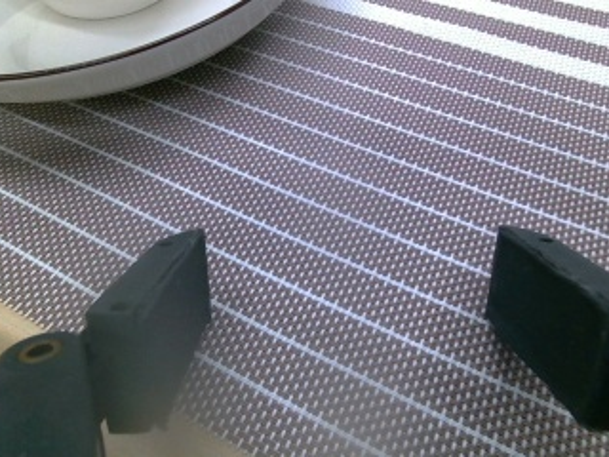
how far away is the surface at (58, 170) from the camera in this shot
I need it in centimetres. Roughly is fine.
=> 13 centimetres.
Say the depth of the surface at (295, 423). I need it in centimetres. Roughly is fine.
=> 9 centimetres.
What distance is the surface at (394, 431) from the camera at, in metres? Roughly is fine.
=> 0.09 metres.
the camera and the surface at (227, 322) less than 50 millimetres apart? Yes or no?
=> No.
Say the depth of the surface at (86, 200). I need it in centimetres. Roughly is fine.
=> 12 centimetres.
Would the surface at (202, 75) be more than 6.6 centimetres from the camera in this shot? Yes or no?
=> Yes.
